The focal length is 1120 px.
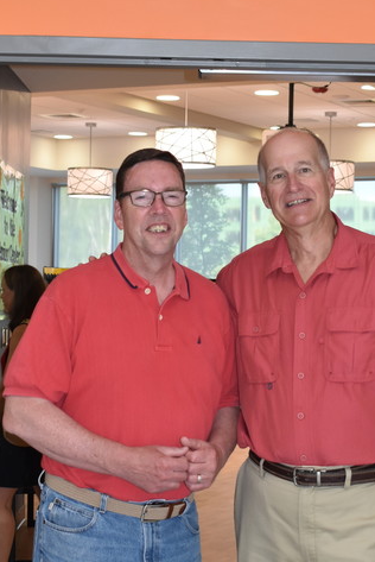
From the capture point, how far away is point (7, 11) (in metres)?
3.11

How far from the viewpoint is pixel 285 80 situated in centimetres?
334

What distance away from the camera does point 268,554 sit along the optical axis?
2752 mm

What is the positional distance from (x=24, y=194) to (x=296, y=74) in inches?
174

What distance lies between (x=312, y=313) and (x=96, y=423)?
2.03 feet

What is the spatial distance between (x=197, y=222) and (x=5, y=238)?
10055mm

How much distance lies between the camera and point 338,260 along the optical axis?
109 inches

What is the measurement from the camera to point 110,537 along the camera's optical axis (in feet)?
8.15

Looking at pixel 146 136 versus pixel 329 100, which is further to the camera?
pixel 146 136

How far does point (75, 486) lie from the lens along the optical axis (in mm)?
2517

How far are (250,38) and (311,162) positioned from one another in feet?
1.77

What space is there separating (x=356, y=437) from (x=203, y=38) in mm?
1193

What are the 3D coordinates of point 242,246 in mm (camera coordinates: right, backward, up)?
(796, -16130, 496)

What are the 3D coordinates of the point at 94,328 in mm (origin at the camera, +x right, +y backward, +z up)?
(-212, -2560, -108)

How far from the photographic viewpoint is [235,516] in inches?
115

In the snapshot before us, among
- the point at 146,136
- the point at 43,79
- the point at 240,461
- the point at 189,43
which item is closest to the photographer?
the point at 189,43

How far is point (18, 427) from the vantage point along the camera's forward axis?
8.24 ft

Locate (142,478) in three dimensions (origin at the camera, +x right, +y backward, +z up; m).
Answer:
(-0.10, -2.42, -0.43)

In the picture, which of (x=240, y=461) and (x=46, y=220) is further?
(x=46, y=220)

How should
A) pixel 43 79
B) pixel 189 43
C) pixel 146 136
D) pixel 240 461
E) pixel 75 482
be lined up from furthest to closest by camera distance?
pixel 146 136 > pixel 240 461 > pixel 43 79 > pixel 189 43 > pixel 75 482

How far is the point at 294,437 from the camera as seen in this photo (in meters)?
2.69

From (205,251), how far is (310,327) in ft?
45.1

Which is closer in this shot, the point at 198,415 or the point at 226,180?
the point at 198,415
